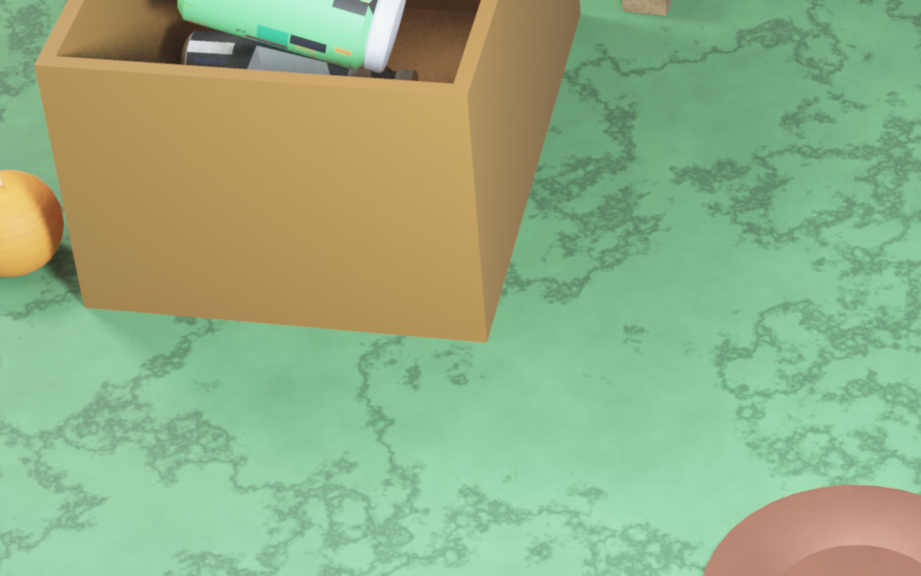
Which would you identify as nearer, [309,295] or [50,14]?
[309,295]

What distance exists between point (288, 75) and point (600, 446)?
32.7cm

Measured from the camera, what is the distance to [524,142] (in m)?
2.06

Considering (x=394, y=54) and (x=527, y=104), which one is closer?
(x=527, y=104)

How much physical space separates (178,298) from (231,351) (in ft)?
0.19

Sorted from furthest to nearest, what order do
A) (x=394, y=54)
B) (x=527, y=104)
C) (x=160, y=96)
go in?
(x=394, y=54)
(x=527, y=104)
(x=160, y=96)

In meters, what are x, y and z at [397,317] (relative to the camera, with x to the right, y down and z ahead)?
(-0.045, 0.021, 1.976)

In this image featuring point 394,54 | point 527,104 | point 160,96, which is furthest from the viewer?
point 394,54

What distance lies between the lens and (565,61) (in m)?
2.21

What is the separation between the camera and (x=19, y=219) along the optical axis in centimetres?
201.5

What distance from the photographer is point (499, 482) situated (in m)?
1.87

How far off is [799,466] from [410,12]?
1.980 ft

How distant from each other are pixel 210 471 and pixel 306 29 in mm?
324

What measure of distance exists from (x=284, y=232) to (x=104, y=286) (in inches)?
6.17

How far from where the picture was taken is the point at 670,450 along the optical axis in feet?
6.17

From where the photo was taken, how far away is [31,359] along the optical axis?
1.99 m

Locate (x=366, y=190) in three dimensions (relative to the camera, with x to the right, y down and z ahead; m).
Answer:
(-0.064, -0.067, 1.902)

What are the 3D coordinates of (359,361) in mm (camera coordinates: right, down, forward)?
(-71, 52, 1968)

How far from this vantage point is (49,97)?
6.246 ft

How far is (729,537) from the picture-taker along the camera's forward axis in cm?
179.6

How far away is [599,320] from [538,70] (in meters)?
0.22

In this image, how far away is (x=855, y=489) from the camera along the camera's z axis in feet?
5.97

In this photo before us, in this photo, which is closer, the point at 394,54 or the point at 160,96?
the point at 160,96
